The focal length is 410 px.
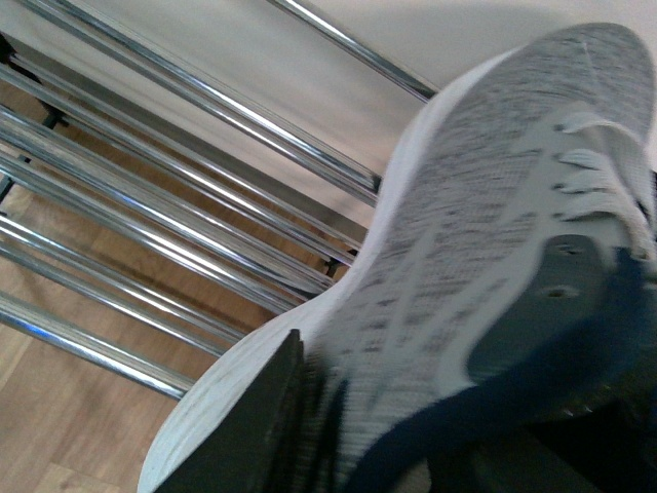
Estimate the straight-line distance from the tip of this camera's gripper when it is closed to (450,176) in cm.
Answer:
5.5

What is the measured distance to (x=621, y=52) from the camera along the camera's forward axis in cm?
15.0

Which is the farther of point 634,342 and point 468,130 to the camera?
point 468,130

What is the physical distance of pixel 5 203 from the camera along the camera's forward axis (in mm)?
634

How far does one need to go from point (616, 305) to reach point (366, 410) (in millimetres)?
44

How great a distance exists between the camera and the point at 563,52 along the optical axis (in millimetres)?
138

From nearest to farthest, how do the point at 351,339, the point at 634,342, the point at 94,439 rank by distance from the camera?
1. the point at 634,342
2. the point at 351,339
3. the point at 94,439

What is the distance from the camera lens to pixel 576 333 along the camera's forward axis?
0.209 feet

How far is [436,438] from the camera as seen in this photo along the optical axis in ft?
0.210

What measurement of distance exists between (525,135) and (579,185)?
0.025 meters

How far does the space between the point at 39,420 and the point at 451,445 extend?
0.773 meters

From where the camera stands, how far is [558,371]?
0.061 m

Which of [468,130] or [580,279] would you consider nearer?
[580,279]

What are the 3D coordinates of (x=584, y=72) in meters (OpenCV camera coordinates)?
(0.084, -0.059, 0.132)

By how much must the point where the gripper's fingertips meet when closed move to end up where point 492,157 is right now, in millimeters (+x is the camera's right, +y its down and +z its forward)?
(37, -48, 12)

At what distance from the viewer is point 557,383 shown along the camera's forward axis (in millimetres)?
61

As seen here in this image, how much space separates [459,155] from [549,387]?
0.257 feet

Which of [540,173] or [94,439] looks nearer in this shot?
[540,173]

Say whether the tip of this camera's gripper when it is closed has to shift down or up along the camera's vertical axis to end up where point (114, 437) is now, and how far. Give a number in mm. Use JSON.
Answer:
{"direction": "down", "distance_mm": 278}

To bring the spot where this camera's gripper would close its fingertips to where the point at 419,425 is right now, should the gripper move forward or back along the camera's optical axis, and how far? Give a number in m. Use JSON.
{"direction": "back", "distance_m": 0.037}

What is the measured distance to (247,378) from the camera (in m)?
0.103

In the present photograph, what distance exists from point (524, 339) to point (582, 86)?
10.3 centimetres

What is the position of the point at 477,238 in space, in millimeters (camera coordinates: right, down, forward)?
(34, -3, 94)

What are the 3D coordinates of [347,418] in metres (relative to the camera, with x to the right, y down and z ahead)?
(0.003, 0.029, 0.071)

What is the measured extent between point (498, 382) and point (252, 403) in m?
0.041

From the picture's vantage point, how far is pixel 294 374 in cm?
8.1

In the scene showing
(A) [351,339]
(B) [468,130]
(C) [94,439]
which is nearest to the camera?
(A) [351,339]
